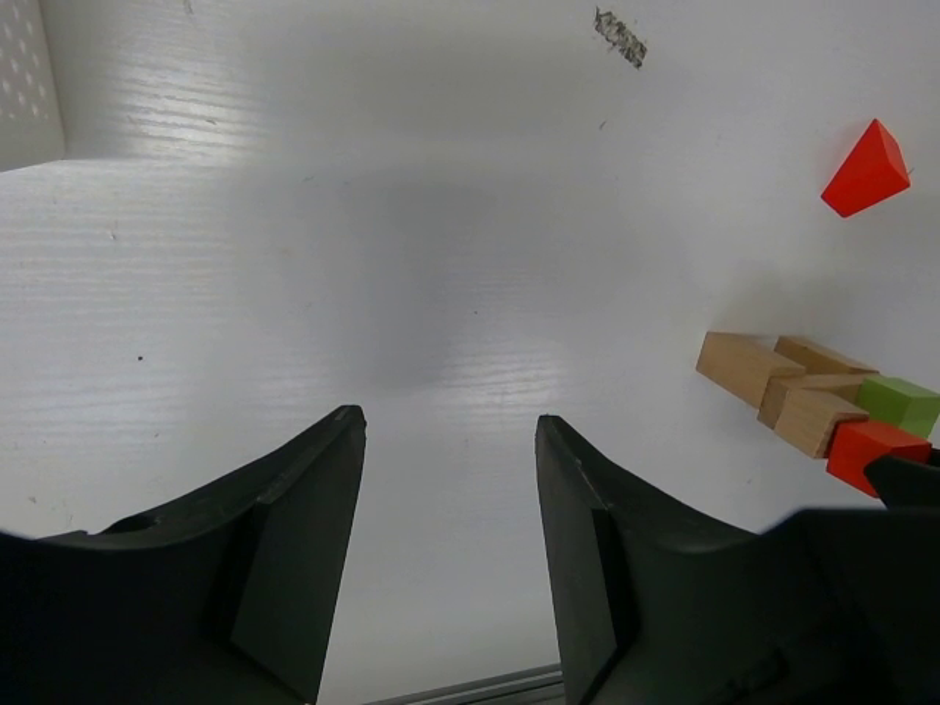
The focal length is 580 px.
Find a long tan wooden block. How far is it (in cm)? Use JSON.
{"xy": [736, 360], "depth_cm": 30.9}
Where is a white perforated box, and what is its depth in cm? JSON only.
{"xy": [31, 124], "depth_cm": 18.0}
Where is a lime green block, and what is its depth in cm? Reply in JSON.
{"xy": [896, 403], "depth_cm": 27.5}
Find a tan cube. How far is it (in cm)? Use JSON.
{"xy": [820, 360], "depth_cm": 32.2}
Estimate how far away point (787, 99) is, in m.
0.288
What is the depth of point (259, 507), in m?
0.084
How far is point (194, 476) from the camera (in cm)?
26.9
